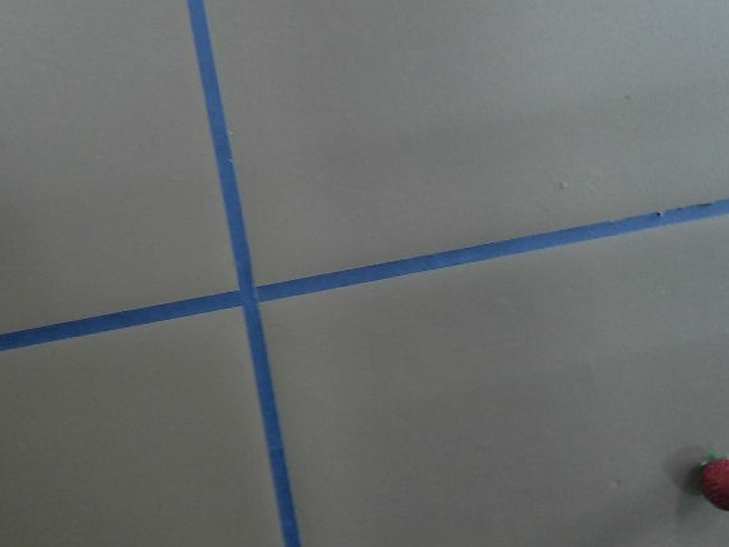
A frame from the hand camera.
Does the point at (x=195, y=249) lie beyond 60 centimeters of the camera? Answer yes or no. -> No.
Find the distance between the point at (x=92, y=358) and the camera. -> About 35.2 centimeters.
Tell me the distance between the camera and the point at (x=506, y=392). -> About 37.6 centimeters.
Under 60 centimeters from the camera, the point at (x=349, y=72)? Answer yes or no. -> Yes.
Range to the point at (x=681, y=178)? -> About 39.0 centimeters.
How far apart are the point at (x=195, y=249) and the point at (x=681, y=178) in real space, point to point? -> About 31.1 centimeters.
